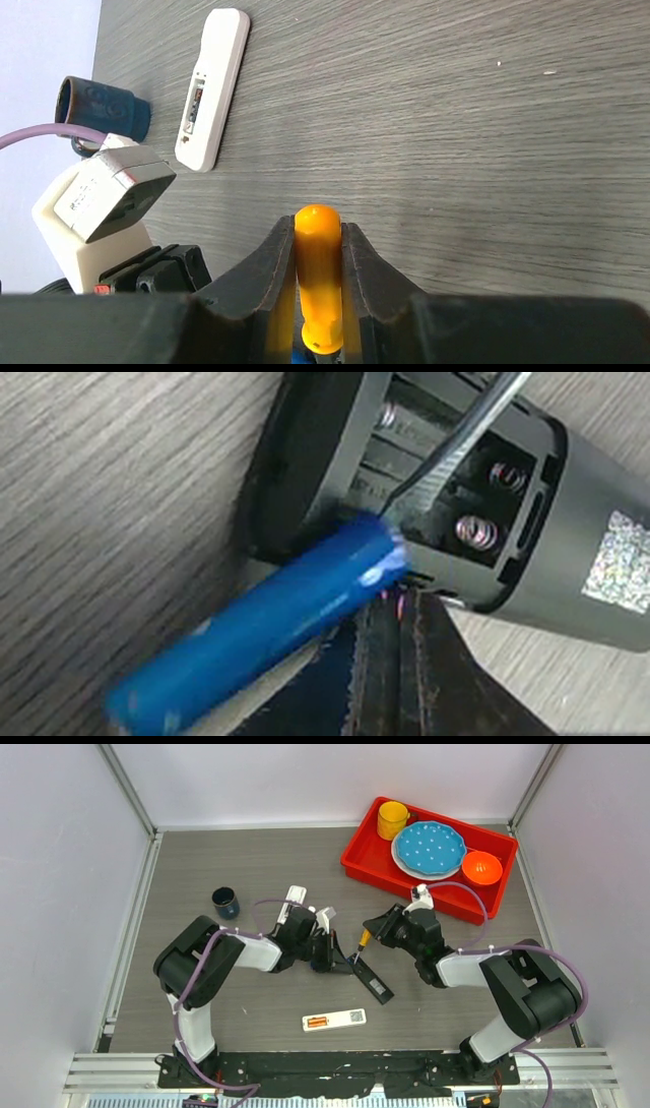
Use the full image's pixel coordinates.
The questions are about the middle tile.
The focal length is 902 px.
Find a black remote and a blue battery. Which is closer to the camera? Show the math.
Black remote: at (470, 501), depth ≈ 15.1 cm
Blue battery: at (264, 629), depth ≈ 11.3 cm
Comparison: 11.3 < 15.1
Closer to the camera: blue battery
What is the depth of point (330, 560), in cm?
11.9
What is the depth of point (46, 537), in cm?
10.1
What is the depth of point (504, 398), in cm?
11.9
